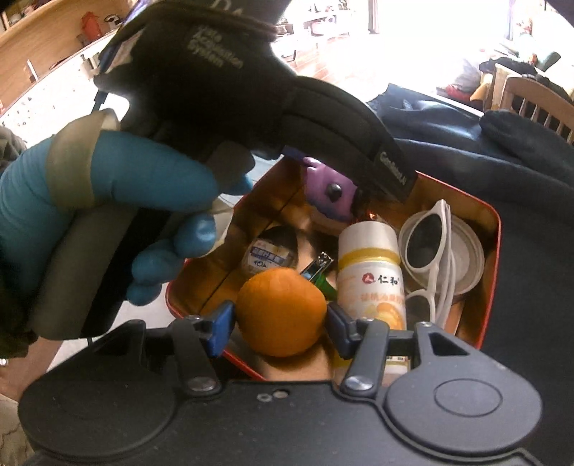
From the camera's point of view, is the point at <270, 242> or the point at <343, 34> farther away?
the point at <343, 34>

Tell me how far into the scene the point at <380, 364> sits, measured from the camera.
6.5 cm

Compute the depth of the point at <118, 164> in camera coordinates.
7.1 cm

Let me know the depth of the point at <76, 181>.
6.7 cm

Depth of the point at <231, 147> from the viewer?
10.3 cm

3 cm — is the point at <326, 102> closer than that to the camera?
nope

